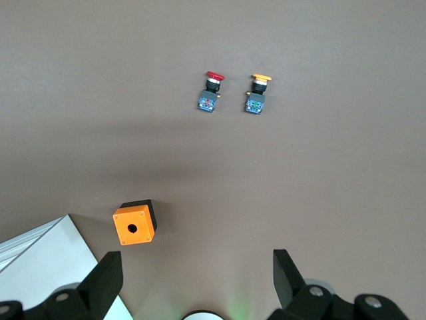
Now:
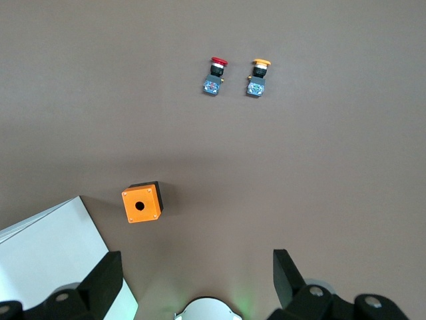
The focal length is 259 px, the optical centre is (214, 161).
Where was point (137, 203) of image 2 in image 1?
[129, 226]
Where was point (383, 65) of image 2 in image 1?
[390, 81]
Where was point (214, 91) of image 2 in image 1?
[210, 108]
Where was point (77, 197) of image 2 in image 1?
[66, 215]
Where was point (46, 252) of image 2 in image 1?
[33, 286]
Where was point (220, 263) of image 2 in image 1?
[216, 279]
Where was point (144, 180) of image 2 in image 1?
[137, 198]
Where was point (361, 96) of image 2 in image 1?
[365, 113]
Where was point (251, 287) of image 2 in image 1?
[247, 301]
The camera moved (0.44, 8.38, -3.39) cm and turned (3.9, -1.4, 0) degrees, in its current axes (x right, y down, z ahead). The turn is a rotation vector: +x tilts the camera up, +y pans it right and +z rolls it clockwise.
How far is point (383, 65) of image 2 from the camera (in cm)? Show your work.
Same point in image 1: (390, 81)
Lens distortion: small
Without the rotation = (390, 81) rotated by (-3.9, 1.4, 0) degrees = (396, 99)
Parallax in y = 99 - 65 = 34 px
Pixels from centre = 99 - 161 = -62 px
Depth = (focal length * move down - pixels from centre * move ahead) / parallax = (259 * 8.38 - (-62) * (-3.39)) / 34 = (2170.42 - 210.18) / 34 = 1960.24 / 34 = 57.7 cm
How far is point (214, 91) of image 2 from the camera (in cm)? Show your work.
Same point in image 1: (210, 108)
Lens distortion: small
Without the rotation = (210, 108) rotated by (-3.9, 1.4, 0) degrees = (216, 126)
Parallax in y = 126 - 91 = 35 px
Pixels from centre = 126 - 161 = -35 px
Depth = (focal length * move down - pixels from centre * move ahead) / parallax = (259 * 8.38 - (-35) * (-3.39)) / 35 = (2170.42 - 118.65) / 35 = 2051.77 / 35 = 58.6 cm
